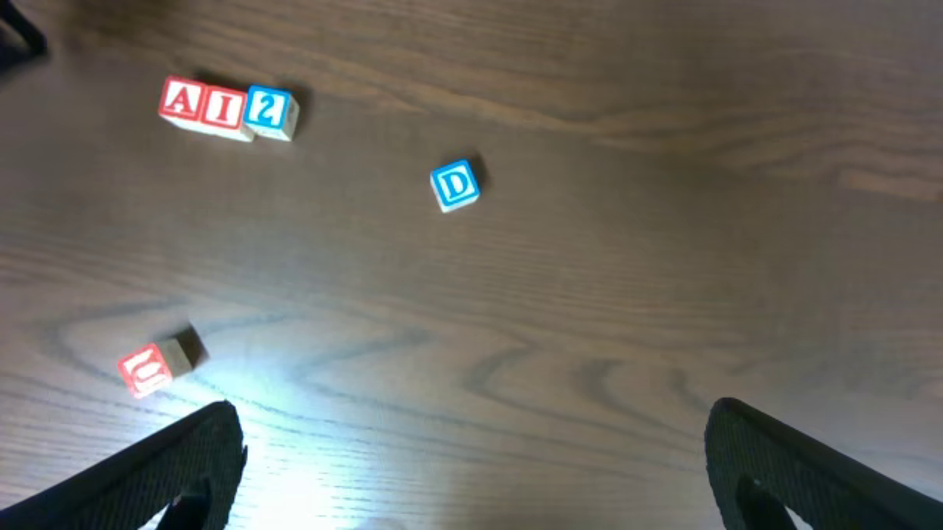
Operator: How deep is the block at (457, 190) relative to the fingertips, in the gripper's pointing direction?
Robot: 11.1 inches
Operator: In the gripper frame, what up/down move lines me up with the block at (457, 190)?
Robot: 1.2 inches down
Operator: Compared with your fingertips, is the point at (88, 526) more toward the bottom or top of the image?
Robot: Bottom
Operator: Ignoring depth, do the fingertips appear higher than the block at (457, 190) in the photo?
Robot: No
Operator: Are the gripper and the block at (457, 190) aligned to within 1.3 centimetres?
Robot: No
